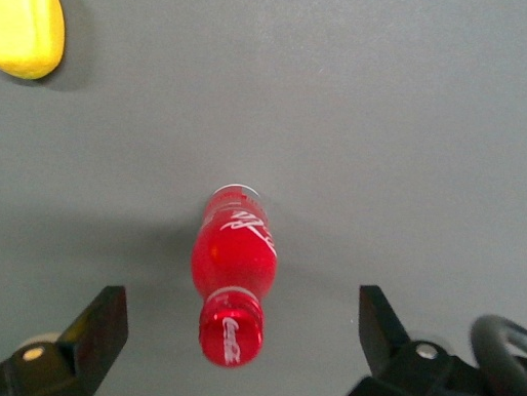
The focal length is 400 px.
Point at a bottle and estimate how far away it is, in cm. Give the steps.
Position in the image: (234, 253)
Edges: (193, 275), (274, 275)
Apparent size = 274 - 193 = 81 px
Real size: about 4.4 cm
Depth = focal length * real size / apparent size = 400 * 4.4 / 81 = 21.7 cm
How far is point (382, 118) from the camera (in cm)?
33.9
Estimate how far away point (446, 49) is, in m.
0.335
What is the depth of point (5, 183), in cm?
32.2
